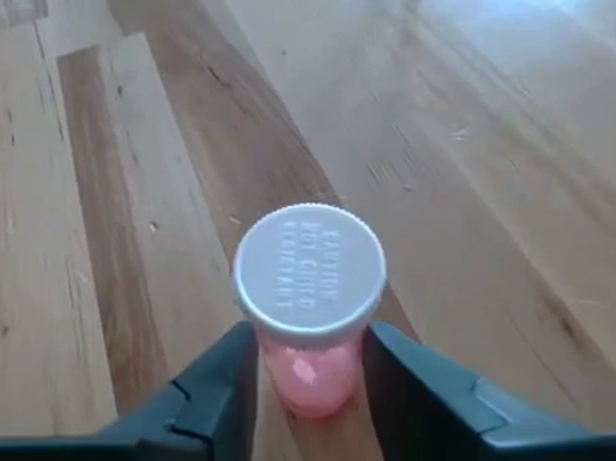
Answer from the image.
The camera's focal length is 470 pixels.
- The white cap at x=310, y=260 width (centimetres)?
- Roughly 2.7 centimetres.
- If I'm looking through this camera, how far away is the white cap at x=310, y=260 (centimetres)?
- Roughly 8.3 centimetres.
